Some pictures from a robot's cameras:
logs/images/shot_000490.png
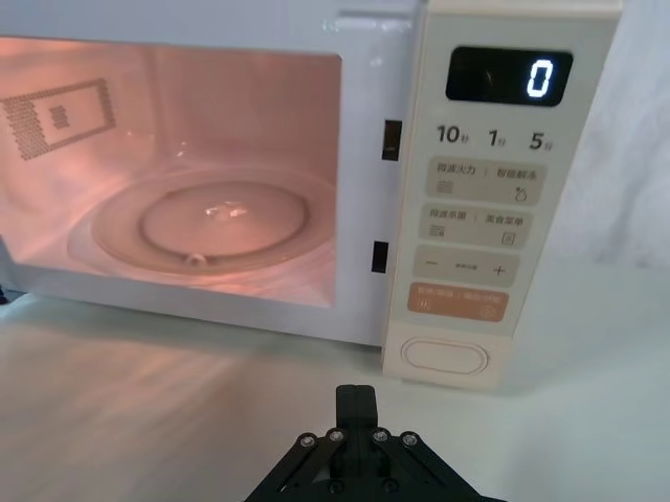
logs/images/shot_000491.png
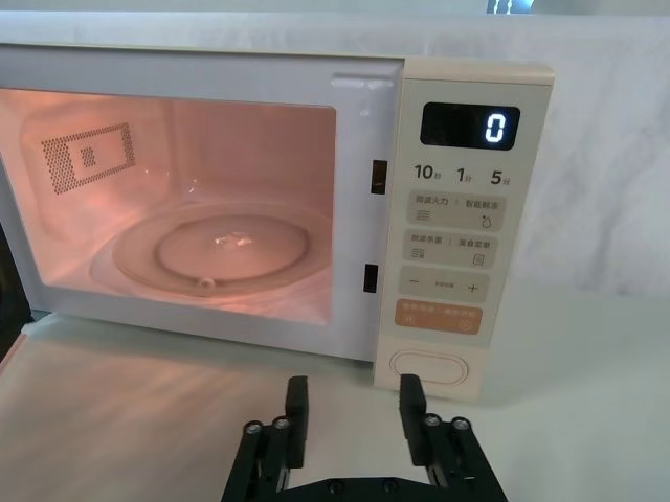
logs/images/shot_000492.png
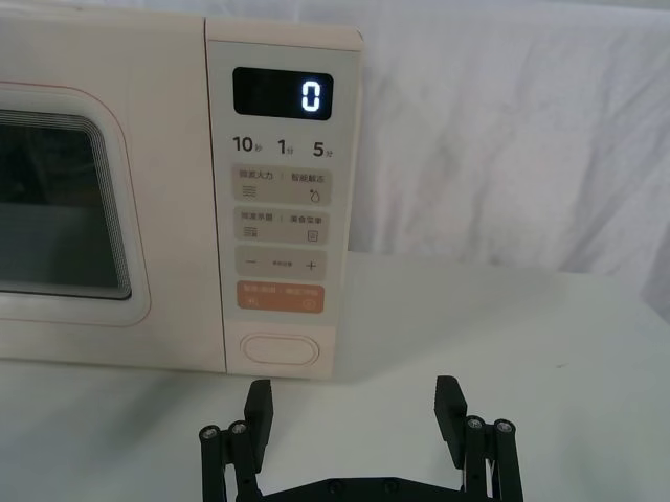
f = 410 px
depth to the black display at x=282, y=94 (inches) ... 10
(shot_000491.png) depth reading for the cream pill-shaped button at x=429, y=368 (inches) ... 14
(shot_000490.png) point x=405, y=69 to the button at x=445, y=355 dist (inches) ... 8
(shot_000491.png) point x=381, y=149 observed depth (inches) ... 11
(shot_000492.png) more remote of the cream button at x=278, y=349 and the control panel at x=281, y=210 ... cream button
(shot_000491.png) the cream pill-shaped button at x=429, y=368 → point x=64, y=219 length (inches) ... 15
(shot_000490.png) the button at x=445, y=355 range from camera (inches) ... 12
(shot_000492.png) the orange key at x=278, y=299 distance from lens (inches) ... 12
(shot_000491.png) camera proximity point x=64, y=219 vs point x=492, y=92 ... point x=492, y=92
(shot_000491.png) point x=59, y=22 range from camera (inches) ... 25
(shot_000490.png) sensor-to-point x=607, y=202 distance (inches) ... 21
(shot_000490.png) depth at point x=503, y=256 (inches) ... 10
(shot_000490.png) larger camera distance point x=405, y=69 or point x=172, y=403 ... point x=172, y=403
